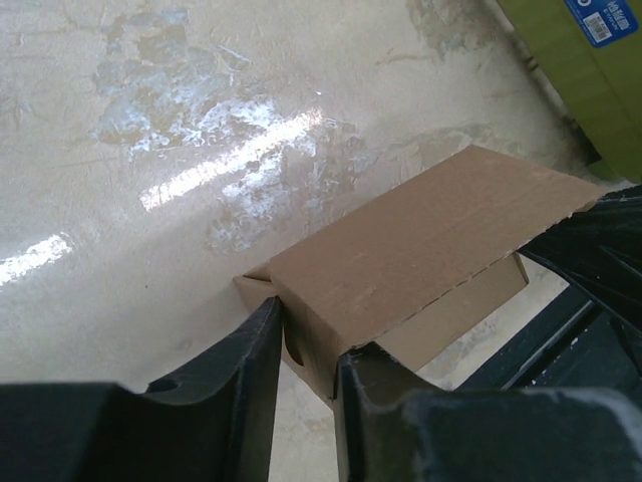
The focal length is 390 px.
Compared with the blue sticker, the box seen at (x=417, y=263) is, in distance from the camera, closer.
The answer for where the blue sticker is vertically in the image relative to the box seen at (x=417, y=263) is up.
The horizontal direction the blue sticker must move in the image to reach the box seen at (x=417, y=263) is left.
